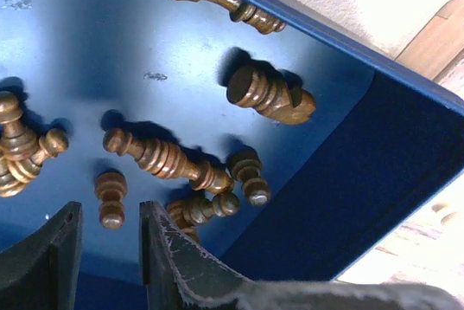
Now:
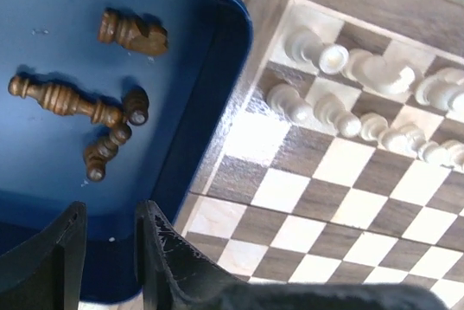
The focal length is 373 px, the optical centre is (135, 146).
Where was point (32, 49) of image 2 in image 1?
[138, 96]
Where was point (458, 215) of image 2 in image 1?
out of view
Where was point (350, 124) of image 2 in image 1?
out of view
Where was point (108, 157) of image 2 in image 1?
[200, 223]
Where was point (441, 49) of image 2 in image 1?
out of view
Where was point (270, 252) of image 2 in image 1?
out of view
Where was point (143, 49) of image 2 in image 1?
[282, 118]
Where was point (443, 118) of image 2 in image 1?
out of view
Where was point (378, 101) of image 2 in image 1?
out of view
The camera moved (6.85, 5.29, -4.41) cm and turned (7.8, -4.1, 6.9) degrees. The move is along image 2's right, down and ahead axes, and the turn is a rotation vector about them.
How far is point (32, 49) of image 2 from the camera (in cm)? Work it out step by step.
Match in image 1: (138, 96)
Lens distortion: small
Without the rotation = (138, 96) rotated by (-7.8, 4.1, -6.9) degrees = (162, 145)
Shift in x = 162 - 32 = 130 px
Pixels from centre = 162 - 135 = 27 px
Depth = (focal length * move right - pixels from centre * move ahead) / shift = (373 * 6.85 - 27 * (-4.41)) / 130 = (2555.05 - (-119.07)) / 130 = 2674.12 / 130 = 20.6 cm
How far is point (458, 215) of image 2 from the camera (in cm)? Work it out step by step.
Match in image 1: out of view, so can't triangulate
Depth by eye: about 25.8 cm
